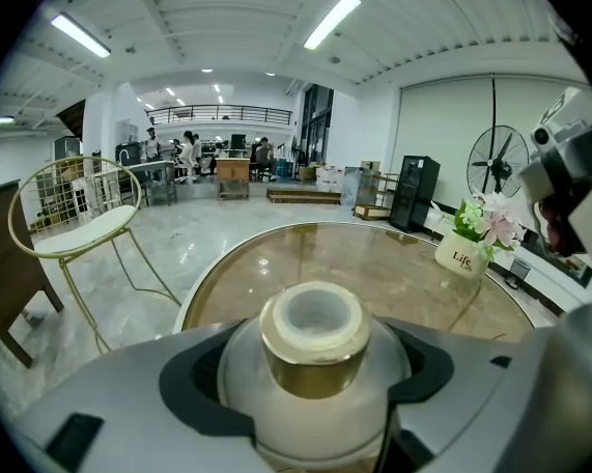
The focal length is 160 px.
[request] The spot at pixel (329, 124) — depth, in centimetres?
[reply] 485cm, roughly.
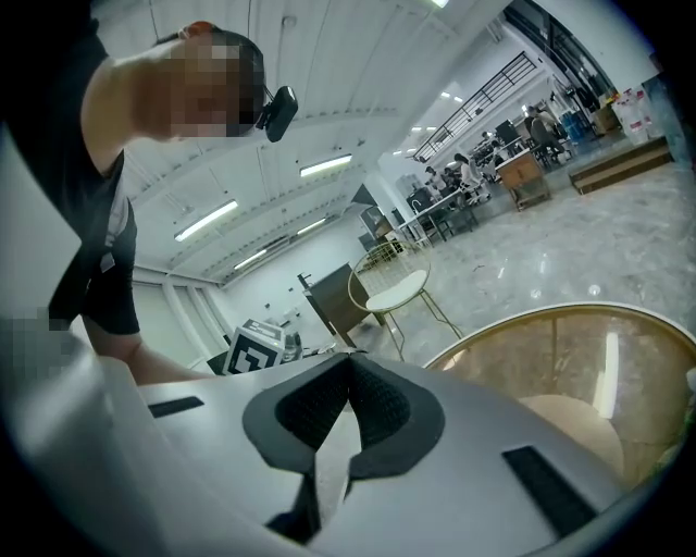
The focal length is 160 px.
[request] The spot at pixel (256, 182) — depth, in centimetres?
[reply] 259cm, roughly.
